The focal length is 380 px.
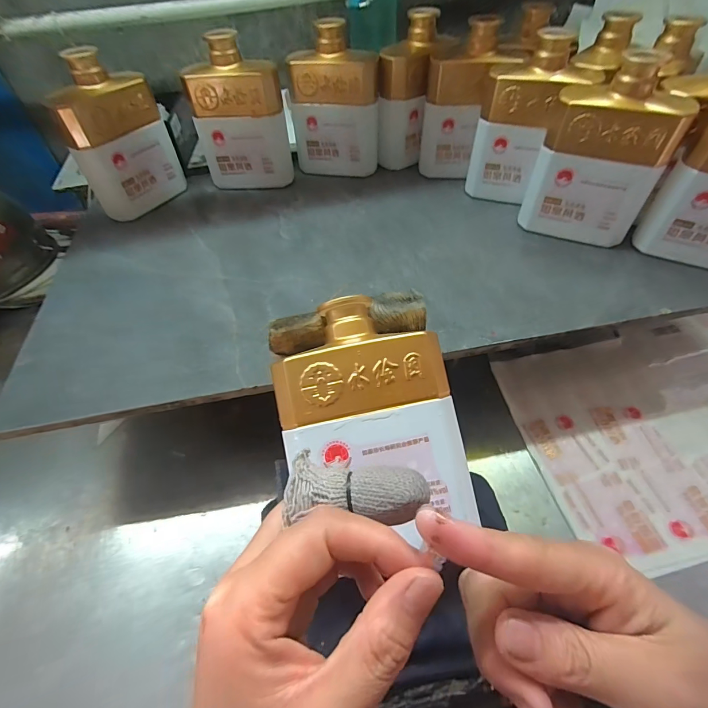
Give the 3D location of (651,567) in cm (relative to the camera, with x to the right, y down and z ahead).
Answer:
(26.0, 18.7, 33.5)

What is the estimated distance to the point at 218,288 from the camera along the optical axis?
0.408 metres

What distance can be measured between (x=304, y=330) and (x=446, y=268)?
0.209 metres

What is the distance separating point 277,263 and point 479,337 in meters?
0.236

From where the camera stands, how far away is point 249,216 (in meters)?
0.495

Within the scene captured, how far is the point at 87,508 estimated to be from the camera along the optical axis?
1.277 feet

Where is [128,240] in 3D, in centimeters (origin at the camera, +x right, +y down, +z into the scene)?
(-27.7, -14.0, 47.2)

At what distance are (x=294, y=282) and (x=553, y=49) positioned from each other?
348 mm

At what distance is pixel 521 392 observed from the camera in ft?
1.483

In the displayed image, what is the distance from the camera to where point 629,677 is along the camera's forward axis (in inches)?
5.14

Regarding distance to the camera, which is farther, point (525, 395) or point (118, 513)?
point (525, 395)

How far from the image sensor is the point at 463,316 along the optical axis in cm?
37.1

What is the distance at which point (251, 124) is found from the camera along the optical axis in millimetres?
474

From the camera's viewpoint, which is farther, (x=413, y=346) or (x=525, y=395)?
(x=525, y=395)

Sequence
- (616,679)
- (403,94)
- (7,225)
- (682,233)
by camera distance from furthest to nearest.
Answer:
(7,225)
(403,94)
(682,233)
(616,679)

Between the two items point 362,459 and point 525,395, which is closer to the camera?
point 362,459

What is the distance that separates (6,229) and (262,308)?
48.6 cm

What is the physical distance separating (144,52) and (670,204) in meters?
0.782

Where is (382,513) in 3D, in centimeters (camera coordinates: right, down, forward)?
(1.1, 6.2, 15.0)

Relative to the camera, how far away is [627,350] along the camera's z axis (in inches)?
18.98

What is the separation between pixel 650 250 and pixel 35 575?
0.694 meters

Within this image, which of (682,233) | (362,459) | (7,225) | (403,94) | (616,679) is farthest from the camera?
(7,225)

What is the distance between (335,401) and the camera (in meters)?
0.238
